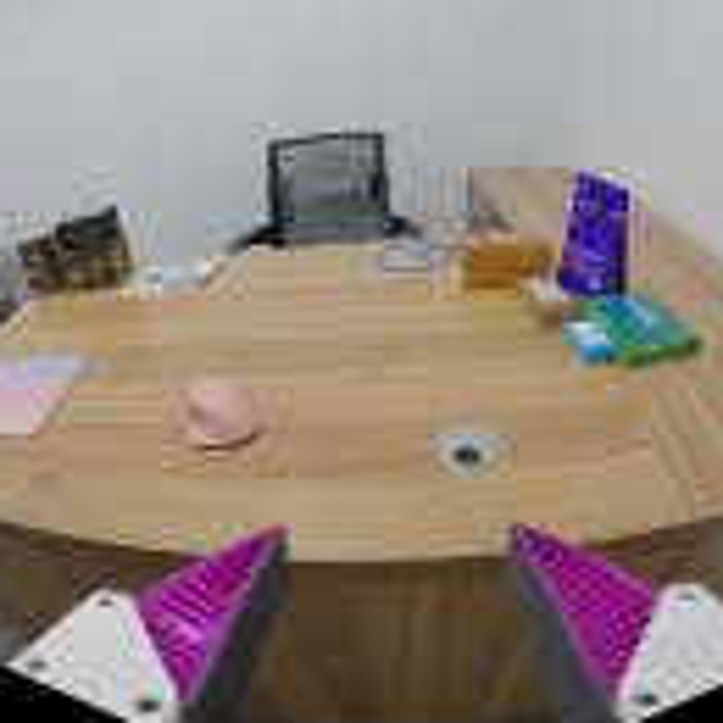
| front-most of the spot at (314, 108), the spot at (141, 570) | The spot at (141, 570). |
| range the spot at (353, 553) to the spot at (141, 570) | 8.8 inches. |
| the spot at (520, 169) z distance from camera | 63.2 inches. |
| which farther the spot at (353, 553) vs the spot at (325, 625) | The spot at (325, 625). |
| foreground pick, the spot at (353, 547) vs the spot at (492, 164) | The spot at (353, 547). |
